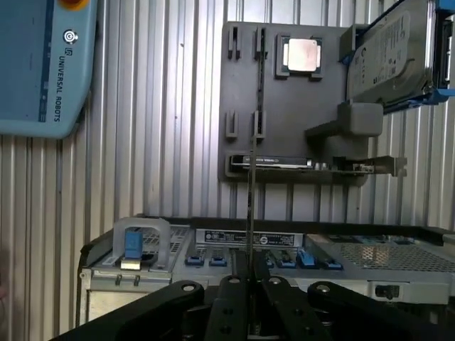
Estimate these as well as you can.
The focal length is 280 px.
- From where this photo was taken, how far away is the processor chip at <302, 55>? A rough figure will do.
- about 37 cm
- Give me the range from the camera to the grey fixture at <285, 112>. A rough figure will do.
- about 38 cm
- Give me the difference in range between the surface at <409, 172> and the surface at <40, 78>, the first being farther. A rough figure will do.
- about 6 cm
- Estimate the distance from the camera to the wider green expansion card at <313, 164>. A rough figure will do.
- about 32 cm
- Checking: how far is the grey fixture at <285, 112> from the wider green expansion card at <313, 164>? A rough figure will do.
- about 10 cm
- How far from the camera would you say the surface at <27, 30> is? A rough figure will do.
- about 33 cm
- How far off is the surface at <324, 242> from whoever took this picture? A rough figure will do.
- about 33 cm
